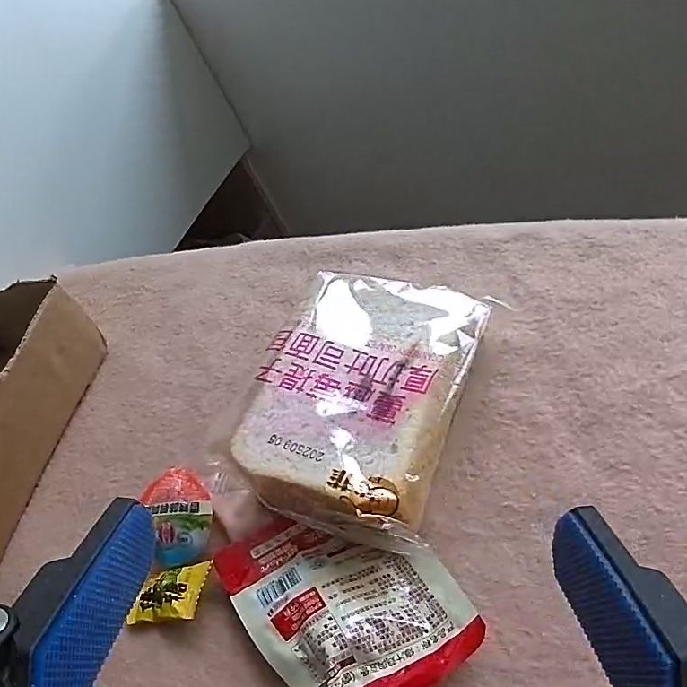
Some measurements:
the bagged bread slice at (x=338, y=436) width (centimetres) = 7.9
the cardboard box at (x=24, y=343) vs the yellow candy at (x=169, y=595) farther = cardboard box
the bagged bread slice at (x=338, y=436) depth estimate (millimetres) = 198
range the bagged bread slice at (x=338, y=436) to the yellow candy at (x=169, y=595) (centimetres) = 10.0
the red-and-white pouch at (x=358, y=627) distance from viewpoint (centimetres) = 17.0
